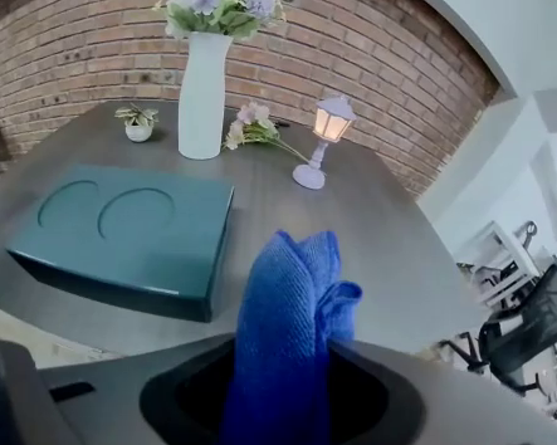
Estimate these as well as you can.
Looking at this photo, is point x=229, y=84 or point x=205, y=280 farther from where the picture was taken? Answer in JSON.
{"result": "point x=229, y=84"}
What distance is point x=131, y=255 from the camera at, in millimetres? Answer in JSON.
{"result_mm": 132}
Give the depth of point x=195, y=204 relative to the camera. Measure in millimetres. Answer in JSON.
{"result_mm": 191}
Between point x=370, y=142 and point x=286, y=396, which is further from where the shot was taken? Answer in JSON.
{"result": "point x=370, y=142"}
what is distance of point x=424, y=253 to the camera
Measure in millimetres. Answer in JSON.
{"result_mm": 370}
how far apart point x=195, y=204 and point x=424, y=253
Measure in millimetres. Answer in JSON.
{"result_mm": 469}
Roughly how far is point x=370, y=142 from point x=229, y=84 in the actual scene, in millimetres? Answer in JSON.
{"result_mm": 638}
